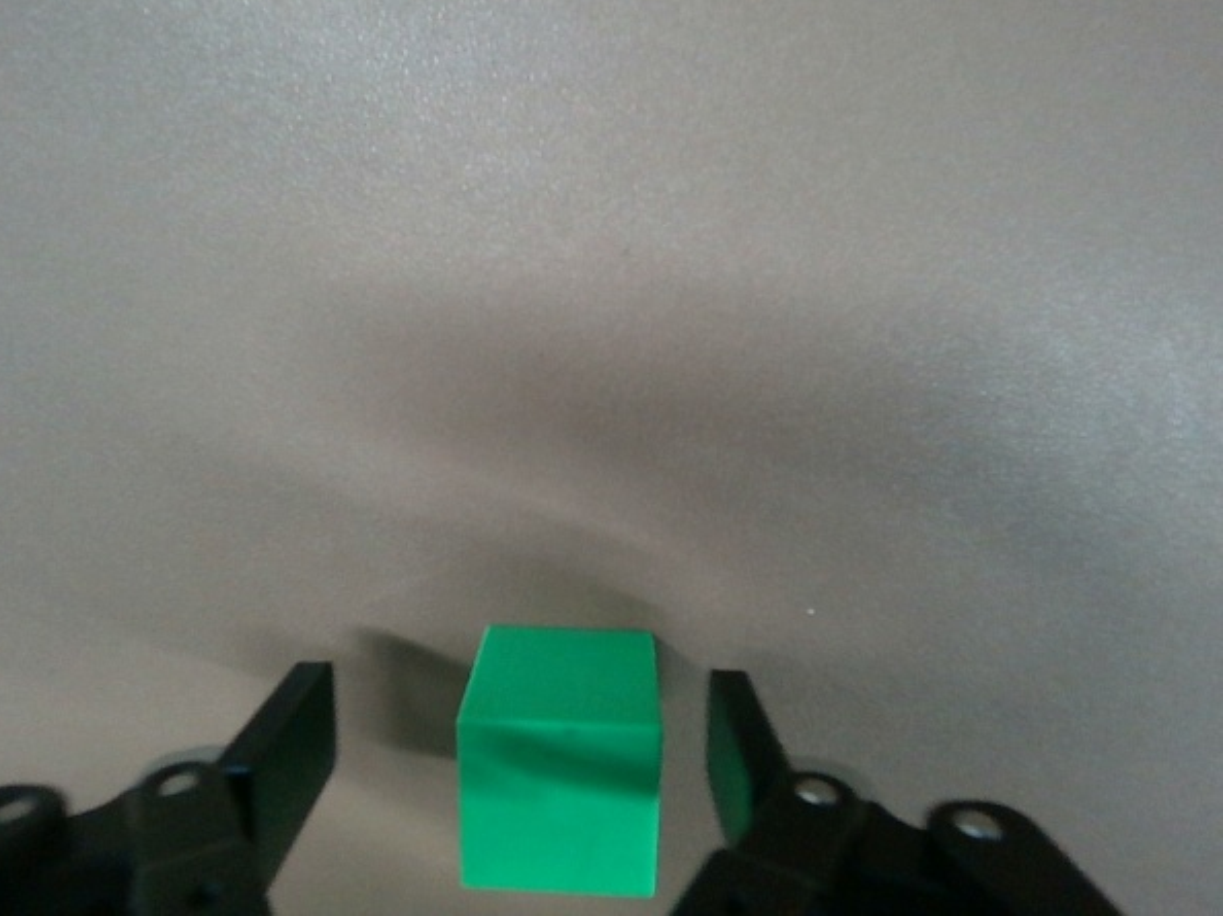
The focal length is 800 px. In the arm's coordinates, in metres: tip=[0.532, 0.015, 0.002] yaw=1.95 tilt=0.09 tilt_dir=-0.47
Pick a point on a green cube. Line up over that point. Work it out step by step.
Green cube: at (558, 795)
Going straight down, the gripper lands at: (520, 732)
Gap right in the picture ≈ 0.011 m
Gap up in the picture ≈ 0.008 m (measured in the arm's xy plane; from this camera angle, the point appears below the landing spot)
Picture right, in the arm's axes = (cos(yaw), sin(yaw)) = (cos(1.95), sin(1.95)) = (-0.370, 0.929)
Picture up, in the arm's axes = (-sin(yaw), cos(yaw)) = (-0.929, -0.370)
Move = gap right * picture right + gap up * picture up = 0.011 * (-0.370, 0.929) + 0.008 * (-0.929, -0.370) = (-0.012, 0.007) m
Goal = tip + move = (0.532, 0.015) + (-0.012, 0.007) = (0.520, 0.022) m
Distance to move = sqrt((-0.012)^2 + 0.007^2) = 0.014 m
Already lined up (within 0.02 m)? 0.014 < 0.02, so yes
